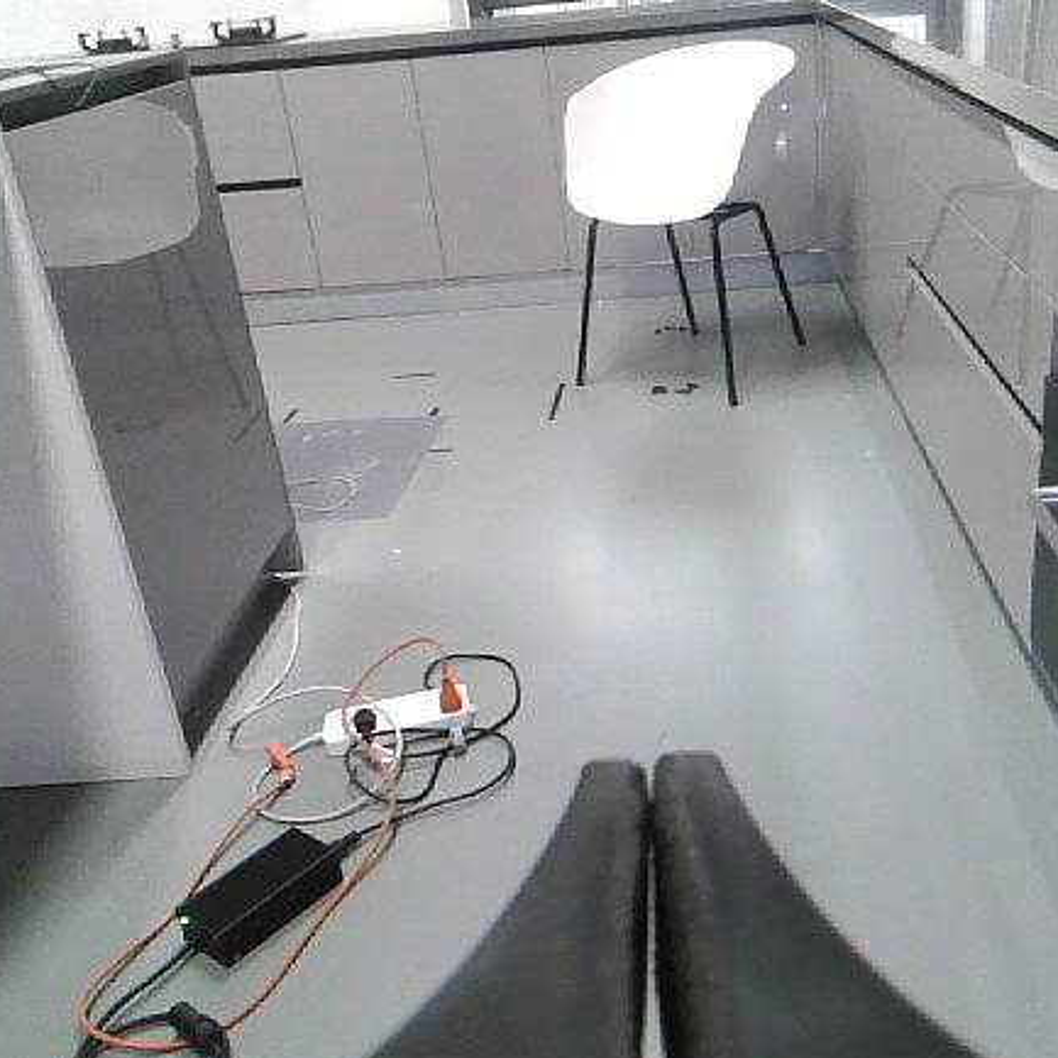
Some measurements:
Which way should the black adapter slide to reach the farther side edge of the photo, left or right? Right.
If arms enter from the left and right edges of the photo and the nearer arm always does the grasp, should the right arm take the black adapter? No.
